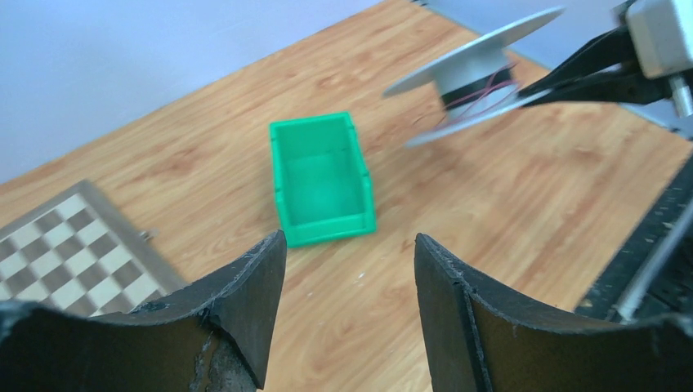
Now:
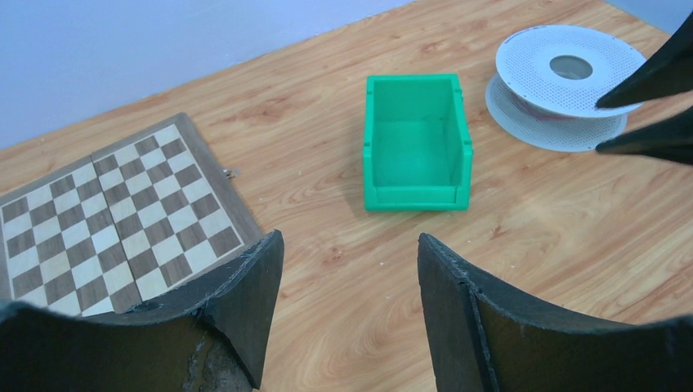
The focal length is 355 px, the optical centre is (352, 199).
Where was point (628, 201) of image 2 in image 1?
[502, 198]
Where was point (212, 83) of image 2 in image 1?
[112, 143]
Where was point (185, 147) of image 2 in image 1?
[95, 216]
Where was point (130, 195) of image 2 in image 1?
[38, 279]
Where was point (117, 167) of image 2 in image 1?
[17, 250]
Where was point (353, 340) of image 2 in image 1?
[295, 370]
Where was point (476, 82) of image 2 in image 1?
[369, 110]
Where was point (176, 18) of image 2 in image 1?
[61, 84]
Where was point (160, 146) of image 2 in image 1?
[65, 220]
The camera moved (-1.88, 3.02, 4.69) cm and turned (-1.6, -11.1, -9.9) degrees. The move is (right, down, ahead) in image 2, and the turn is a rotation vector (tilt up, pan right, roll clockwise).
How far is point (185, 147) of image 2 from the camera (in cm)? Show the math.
Match in image 1: (95, 216)
Lens distortion: small
Corrected for the turn = (95, 216) rotated by (1.6, 11.1, 9.9) degrees = (189, 171)
Parallax in y = 171 - 147 = 24 px
Pixels from centre = 171 - 199 = -28 px
Depth = (focal length * move down - pixels from centre * move ahead) / parallax = (355 * 3.02 - (-28) * 4.69) / 24 = (1072.1 - (-131.32)) / 24 = 1203.42 / 24 = 50.1 cm
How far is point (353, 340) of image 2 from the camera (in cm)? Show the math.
Match in image 1: (295, 370)
Lens distortion: small
Corrected for the turn = (295, 370) rotated by (1.6, 11.1, 9.9) degrees = (337, 349)
Parallax in x = 337 - 353 = -16 px
Pixels from centre = 337 - 352 = -15 px
Depth = (focal length * move right - pixels from centre * move ahead) / parallax = (355 * (-1.88) - (-15) * 4.69) / (-16) = (-667.4 - (-70.35)) / (-16) = -597.05 / (-16) = 37.3 cm
